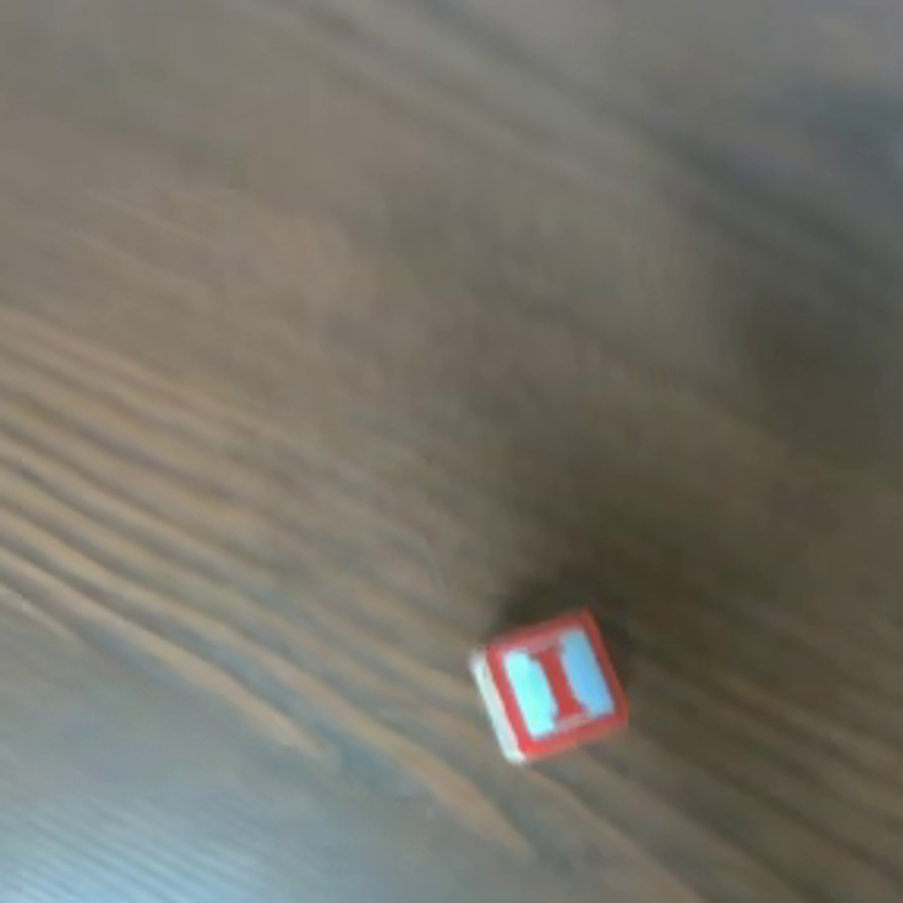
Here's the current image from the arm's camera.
Prompt: Find the true width of the block @ x=557, y=708. (in mm)
Response: 33

Prompt: Estimate the distance from the camera to the block @ x=557, y=708. (in mm)
Response: 253

